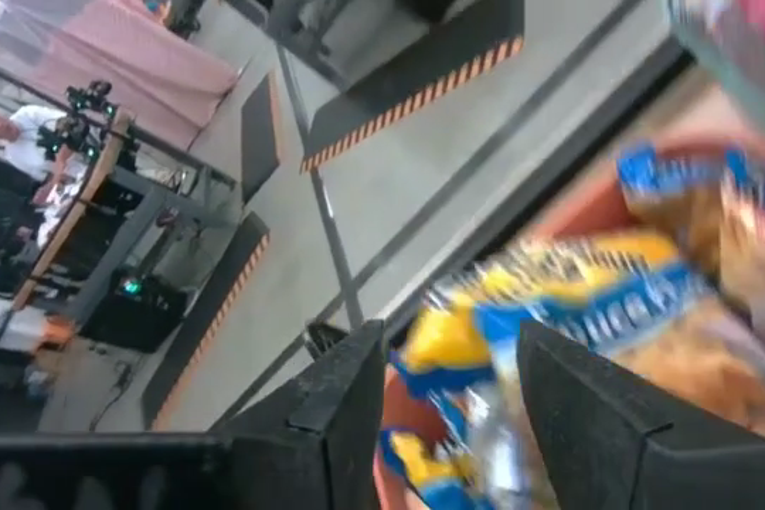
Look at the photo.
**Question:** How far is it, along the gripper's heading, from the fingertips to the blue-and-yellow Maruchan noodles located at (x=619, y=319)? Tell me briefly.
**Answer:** About 23 mm along the axis.

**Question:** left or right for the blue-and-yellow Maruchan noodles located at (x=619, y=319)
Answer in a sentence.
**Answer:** Pretty sure it's right.

